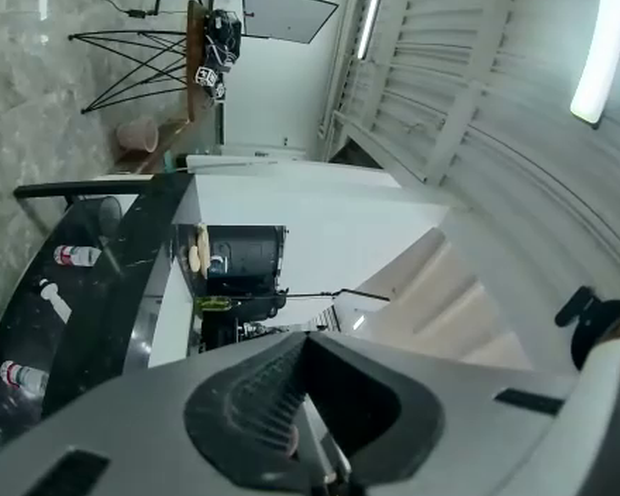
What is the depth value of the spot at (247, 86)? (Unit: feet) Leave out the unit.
11.4
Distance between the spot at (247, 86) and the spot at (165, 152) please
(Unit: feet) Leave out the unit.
10.0
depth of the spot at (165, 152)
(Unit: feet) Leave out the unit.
5.2
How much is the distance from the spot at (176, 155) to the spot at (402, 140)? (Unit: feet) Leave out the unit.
9.2
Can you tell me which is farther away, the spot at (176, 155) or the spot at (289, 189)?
spot at (176, 155)
